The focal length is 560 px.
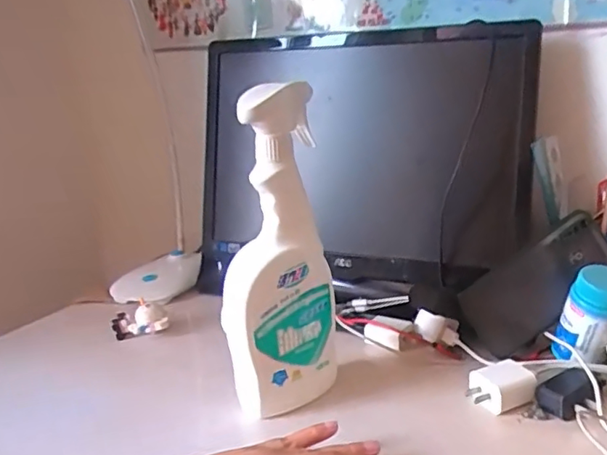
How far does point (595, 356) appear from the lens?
49.9 cm

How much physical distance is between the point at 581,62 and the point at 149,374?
1.895 feet

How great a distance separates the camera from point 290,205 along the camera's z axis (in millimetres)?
467

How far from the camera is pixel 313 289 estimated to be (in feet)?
1.617

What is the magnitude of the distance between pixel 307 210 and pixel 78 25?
0.445m

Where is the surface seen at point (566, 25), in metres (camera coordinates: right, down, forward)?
(0.291, -0.224, 0.592)

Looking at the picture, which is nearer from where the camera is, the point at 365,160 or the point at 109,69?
the point at 365,160

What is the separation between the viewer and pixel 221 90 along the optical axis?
2.430 ft

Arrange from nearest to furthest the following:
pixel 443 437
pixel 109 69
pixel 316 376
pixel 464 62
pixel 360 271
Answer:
pixel 443 437 → pixel 316 376 → pixel 464 62 → pixel 360 271 → pixel 109 69

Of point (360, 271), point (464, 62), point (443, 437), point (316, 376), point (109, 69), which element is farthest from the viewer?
point (109, 69)

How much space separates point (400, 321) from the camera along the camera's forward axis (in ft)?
1.995

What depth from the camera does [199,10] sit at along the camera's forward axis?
75.8 centimetres

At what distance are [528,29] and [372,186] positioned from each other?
0.856 ft

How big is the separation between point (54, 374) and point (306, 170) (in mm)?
363

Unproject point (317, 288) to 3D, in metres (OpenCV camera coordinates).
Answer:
(0.013, 0.053, 0.497)

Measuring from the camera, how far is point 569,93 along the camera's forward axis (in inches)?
23.34

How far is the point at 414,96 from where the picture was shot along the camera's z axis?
0.646 m

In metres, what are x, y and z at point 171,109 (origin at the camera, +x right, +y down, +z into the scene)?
(-0.193, -0.175, 0.864)

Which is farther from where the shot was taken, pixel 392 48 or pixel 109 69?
pixel 109 69

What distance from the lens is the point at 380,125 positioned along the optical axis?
68.1cm

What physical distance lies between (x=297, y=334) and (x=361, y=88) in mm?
323

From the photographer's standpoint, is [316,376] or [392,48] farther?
[392,48]

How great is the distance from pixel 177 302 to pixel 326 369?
11.63 inches
